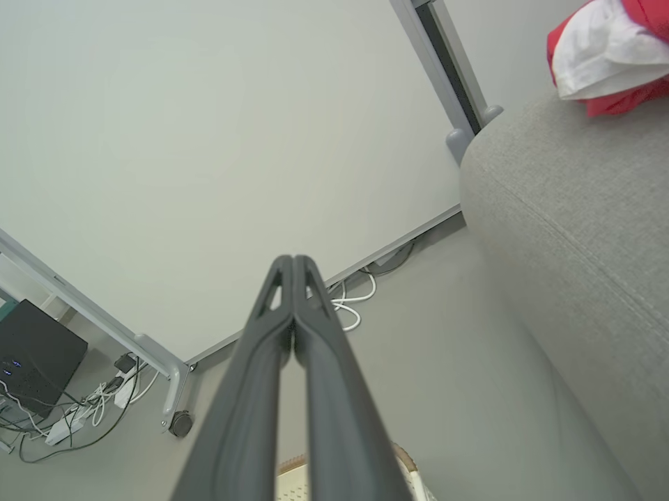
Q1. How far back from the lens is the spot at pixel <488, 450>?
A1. About 0.515 m

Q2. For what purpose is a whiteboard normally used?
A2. Writing and drawing with erasable markers.

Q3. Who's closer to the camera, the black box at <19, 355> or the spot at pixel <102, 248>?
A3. The spot at pixel <102, 248>

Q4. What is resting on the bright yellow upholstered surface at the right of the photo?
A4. The upholstered surface is grey rather than bright yellow, and a red and white fabric item is resting on it.

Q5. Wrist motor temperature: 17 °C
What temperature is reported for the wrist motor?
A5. The reported wrist motor temperature is 17 °C.

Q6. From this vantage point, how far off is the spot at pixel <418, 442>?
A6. About 0.573 m

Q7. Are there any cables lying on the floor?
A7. Yes, there are cables lying on the floor.

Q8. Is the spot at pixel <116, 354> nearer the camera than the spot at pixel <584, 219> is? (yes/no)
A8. No

